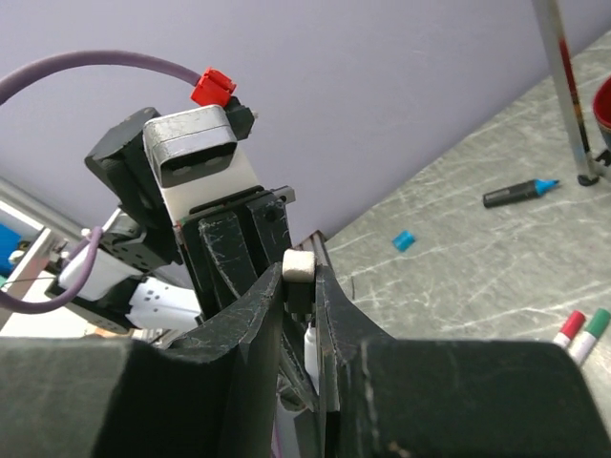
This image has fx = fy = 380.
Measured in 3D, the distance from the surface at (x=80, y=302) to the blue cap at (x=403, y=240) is 0.472 meters.
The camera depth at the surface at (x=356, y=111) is 0.658 meters.
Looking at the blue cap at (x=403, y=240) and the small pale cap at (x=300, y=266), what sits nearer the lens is the small pale cap.
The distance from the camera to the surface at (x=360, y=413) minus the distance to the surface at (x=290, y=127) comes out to -0.619 meters.
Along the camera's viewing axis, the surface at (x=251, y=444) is 0.078 meters out.
